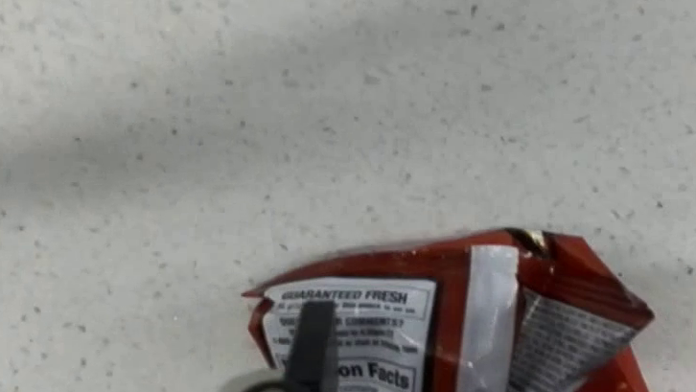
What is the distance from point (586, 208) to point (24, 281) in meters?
0.181

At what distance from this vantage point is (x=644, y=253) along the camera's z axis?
205mm

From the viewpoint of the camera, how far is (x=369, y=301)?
0.659ft

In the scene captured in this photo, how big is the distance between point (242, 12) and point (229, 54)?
0.039ft

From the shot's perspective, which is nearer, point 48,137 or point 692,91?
point 692,91

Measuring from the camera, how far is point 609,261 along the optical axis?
207mm

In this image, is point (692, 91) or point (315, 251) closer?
point (692, 91)

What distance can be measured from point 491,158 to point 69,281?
0.465 ft

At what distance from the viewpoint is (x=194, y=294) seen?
0.231m

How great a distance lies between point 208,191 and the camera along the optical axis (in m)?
0.216

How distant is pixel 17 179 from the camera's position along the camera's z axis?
222mm

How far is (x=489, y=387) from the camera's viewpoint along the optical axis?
7.68 inches

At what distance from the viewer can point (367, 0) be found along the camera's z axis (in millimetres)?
189

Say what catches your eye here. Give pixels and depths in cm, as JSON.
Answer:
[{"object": "red bag", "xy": [477, 339], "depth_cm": 19.4}]

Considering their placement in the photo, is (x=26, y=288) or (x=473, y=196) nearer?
(x=473, y=196)

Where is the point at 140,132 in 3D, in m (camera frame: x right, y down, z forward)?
(-0.060, -0.018, 0.211)

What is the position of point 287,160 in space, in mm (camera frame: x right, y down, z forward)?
(-18, -10, 209)

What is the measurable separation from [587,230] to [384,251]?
2.38 inches
